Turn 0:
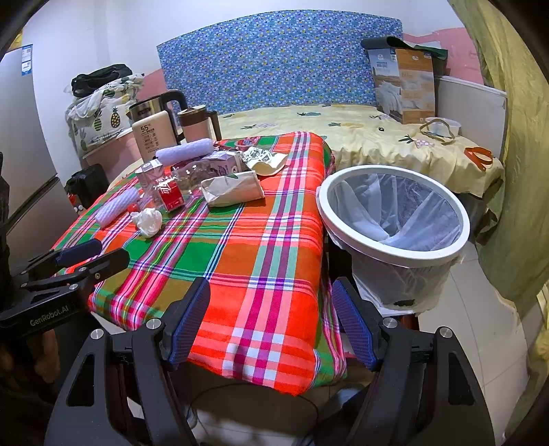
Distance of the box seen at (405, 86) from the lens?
Around 827 millimeters.
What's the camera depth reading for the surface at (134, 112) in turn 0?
It's about 484 millimeters away.
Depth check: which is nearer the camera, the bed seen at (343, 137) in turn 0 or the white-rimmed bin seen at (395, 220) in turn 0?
The white-rimmed bin is closest.
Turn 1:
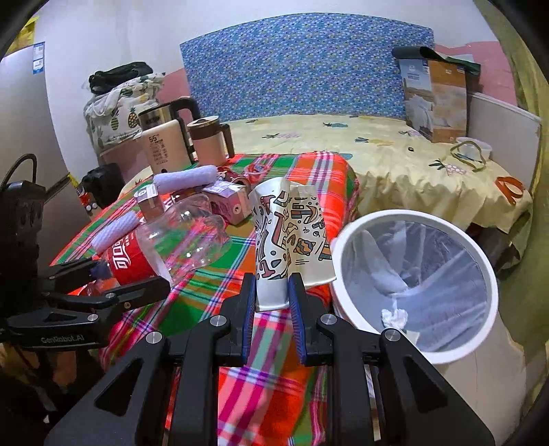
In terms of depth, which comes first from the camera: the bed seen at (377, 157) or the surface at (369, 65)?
The bed seen at (377, 157) is closer to the camera.
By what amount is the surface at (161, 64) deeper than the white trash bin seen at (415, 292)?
Estimated 791 millimeters.
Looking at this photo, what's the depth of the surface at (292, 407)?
Maybe 125 millimeters.
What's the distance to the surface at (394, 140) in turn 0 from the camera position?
Depth: 667 millimeters.
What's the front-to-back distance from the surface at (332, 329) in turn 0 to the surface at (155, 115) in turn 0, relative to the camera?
Something like 258 millimeters.
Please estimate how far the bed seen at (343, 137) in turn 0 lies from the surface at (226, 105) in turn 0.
Roughly 1121 millimeters.
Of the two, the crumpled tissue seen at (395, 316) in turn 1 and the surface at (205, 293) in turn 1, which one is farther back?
the crumpled tissue seen at (395, 316) in turn 1
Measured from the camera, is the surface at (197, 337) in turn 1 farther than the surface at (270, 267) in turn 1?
No.
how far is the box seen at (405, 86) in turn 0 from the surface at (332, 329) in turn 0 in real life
They're about 1331 millimeters apart.
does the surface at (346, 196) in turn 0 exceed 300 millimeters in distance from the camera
Yes.
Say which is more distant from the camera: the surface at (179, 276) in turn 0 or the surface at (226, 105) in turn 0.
That's the surface at (226, 105) in turn 0.
